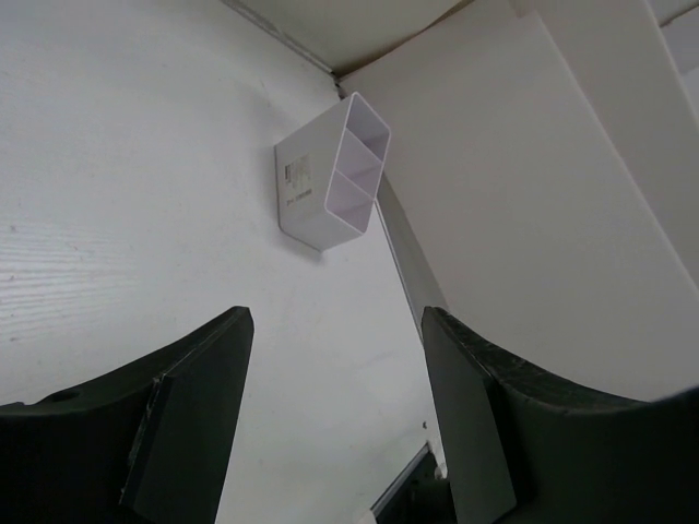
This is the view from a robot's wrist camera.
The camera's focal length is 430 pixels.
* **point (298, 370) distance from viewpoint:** 18.7 in.
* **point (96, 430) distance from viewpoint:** 2.3 in.
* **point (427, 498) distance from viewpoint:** 21.6 in.
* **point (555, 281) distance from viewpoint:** 31.3 in.
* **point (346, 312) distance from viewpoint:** 23.8 in.
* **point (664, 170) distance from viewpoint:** 29.7 in.
